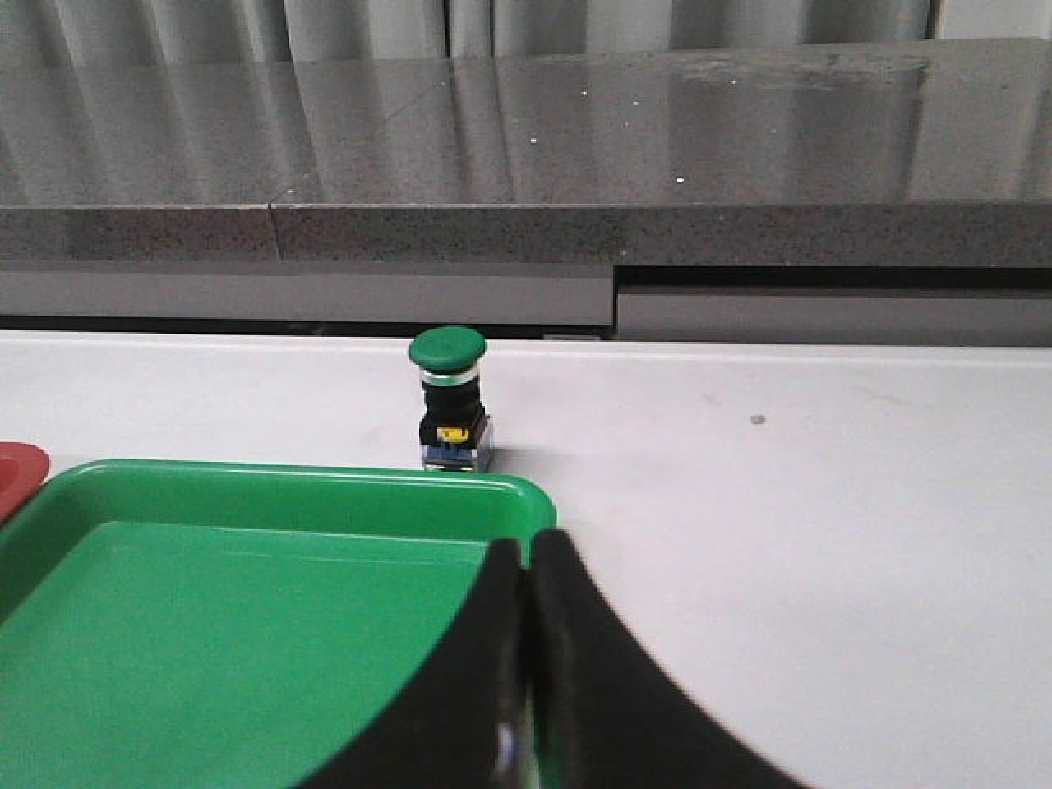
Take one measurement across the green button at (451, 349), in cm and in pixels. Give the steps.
Actual size: about 3.6 cm
Edges: (410, 349), (485, 349)
Apparent size = 485 - 410 = 75 px
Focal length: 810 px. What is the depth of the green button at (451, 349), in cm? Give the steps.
Depth = focal length * actual size / apparent size = 810 * 3.6 / 75 = 38.9 cm
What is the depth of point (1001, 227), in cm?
46.4
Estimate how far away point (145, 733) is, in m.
0.297
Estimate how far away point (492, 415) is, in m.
0.478
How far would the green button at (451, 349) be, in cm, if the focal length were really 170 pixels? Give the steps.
Depth = focal length * actual size / apparent size = 170 * 3.6 / 75 = 8.2 cm
